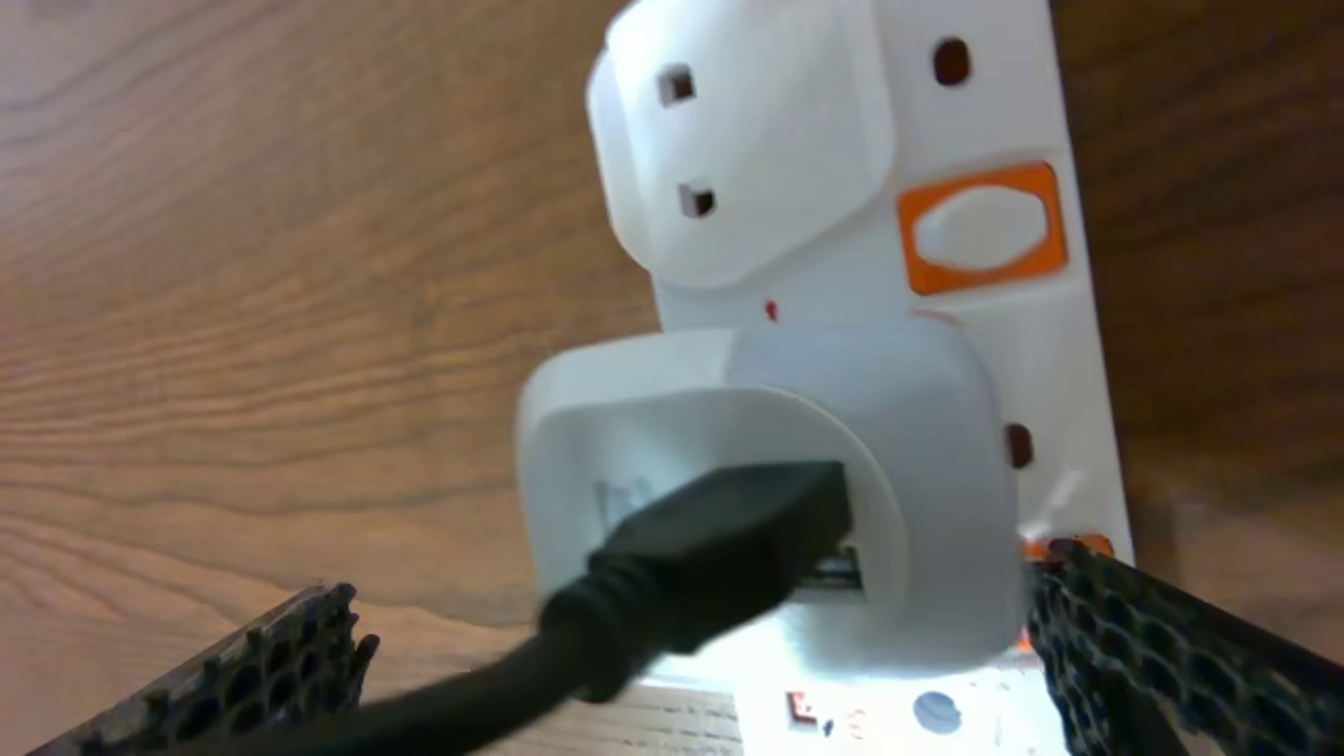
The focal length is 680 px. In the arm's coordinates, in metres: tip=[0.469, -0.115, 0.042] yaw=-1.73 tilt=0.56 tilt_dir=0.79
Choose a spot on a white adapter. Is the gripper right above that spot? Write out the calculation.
White adapter: pixel (664, 408)
Where the gripper would land: (780, 519)
Gap right in the image: about 0.003 m
Gap up in the image: about 0.032 m
Image right, in the arm's axes = (cos(yaw), sin(yaw)) = (cos(-1.73), sin(-1.73)) = (-0.159, -0.987)
Image up, in the arm's axes = (-sin(yaw), cos(yaw)) = (0.987, -0.159)
Move = gap right * image right + gap up * image up = 0.003 * (-0.159, -0.987) + 0.032 * (0.987, -0.159) = (0.031, -0.008) m
Target = tip + move = (0.469, -0.115) + (0.031, -0.008) = (0.500, -0.123) m
Length of the move = sqrt(0.031^2 + (-0.008)^2) = 0.032 m
Lined up (within 0.02 m)? 0.032 >= 0.02, so no
